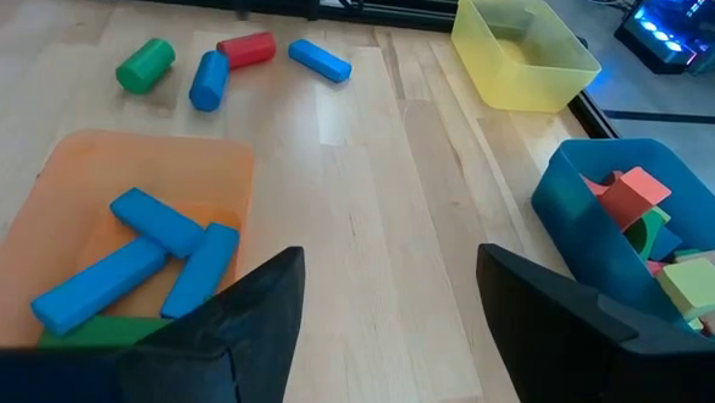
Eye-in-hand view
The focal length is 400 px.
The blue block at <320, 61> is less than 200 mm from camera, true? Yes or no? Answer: no
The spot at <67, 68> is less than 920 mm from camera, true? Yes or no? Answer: yes
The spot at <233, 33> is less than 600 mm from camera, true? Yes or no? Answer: yes
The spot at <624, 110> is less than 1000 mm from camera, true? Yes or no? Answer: no
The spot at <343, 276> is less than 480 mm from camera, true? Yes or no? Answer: yes
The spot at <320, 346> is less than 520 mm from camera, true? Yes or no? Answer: yes
